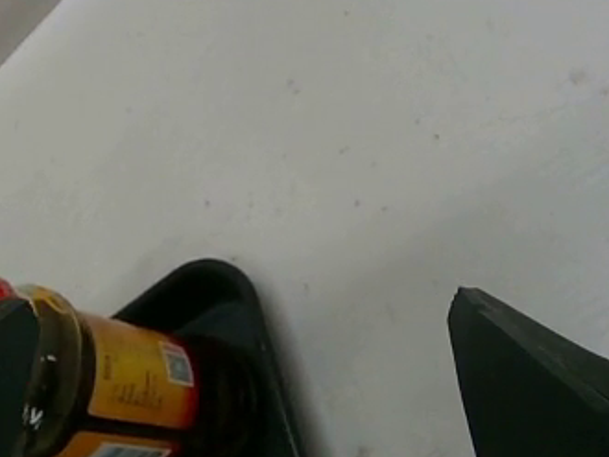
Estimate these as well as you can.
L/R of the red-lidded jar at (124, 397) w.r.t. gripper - left
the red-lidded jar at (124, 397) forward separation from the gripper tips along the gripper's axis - 4 centimeters
